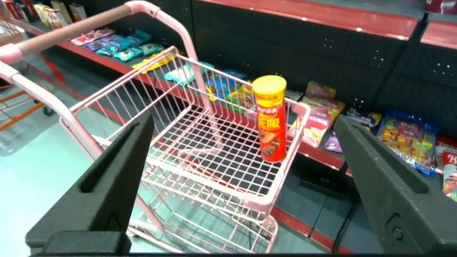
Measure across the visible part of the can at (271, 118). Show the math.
True size ≈ 6.1 cm
Endpoints: (257, 119), (285, 118)
Size in the image = √((285 - 257)² + (119 - 118)²) = 28 px
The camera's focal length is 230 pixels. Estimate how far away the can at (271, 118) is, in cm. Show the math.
Distance = focal length · true size / size in the image = 230 · 6.1 / 28 = 50.1 cm
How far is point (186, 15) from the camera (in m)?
1.095
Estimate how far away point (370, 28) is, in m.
0.477
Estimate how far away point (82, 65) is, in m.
2.004
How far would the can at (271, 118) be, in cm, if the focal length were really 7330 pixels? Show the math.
Distance = focal length · true size / size in the image = 7330 · 6.1 / 28 = 1596.9 cm
